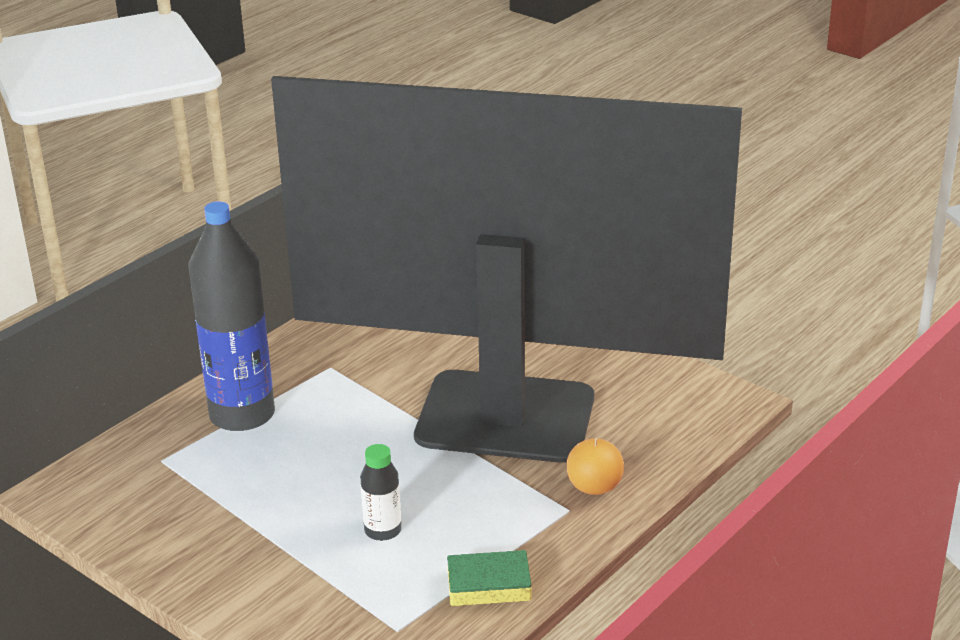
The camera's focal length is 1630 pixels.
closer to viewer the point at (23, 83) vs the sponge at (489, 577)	The sponge at (489, 577).
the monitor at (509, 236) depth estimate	199 centimetres.
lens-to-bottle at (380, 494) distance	191 centimetres.
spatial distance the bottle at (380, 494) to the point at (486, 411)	25 centimetres.
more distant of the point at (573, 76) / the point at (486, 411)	The point at (573, 76).
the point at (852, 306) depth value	348 centimetres.
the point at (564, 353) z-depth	228 centimetres.
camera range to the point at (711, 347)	202 centimetres.
